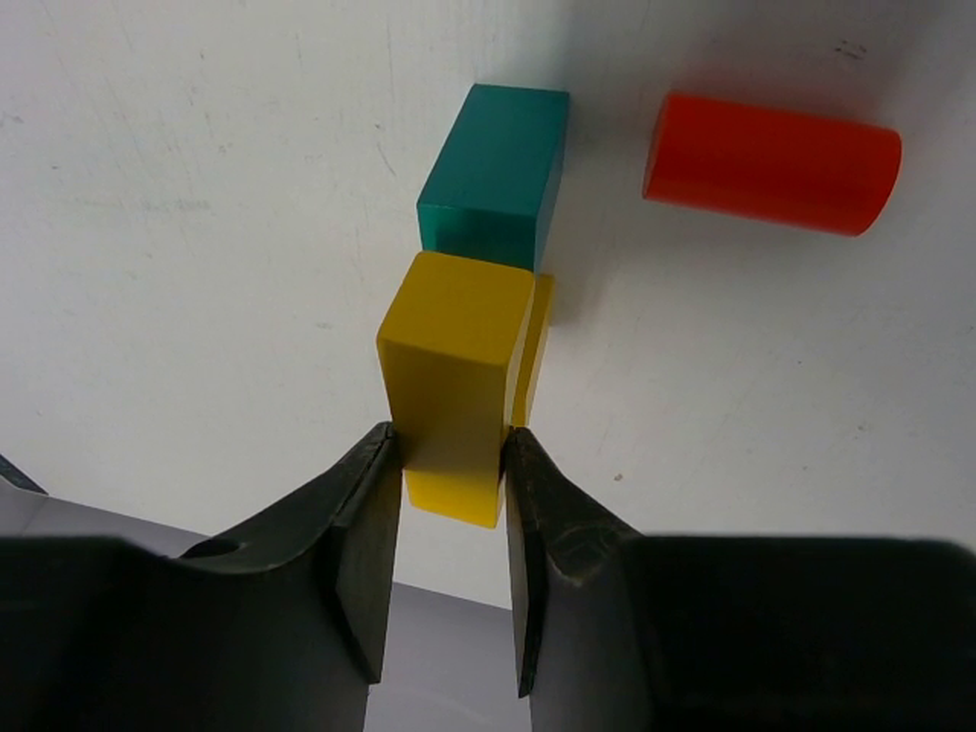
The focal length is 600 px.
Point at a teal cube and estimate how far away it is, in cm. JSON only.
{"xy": [485, 205], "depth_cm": 12.2}
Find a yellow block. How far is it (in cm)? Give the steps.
Pixel: (455, 324)
Opposite edges: (384, 377), (512, 397)
Span in the image = sqrt((512 - 384)**2 + (397 - 377)**2) = 130 px
Actual span ~ 2.6 cm
Depth = focal length * actual span / span in the image = 600 * 2.6 / 130 = 12.0 cm
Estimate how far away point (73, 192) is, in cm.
21.6
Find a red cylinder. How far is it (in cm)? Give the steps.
Pixel: (812, 171)
Opposite edges: (653, 142), (893, 186)
Span in the image = sqrt((893 - 653)**2 + (186 - 142)**2) = 244 px
Actual span ~ 5.2 cm
Depth = focal length * actual span / span in the image = 600 * 5.2 / 244 = 12.8 cm
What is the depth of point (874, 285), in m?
0.17
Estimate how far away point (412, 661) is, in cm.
50.4
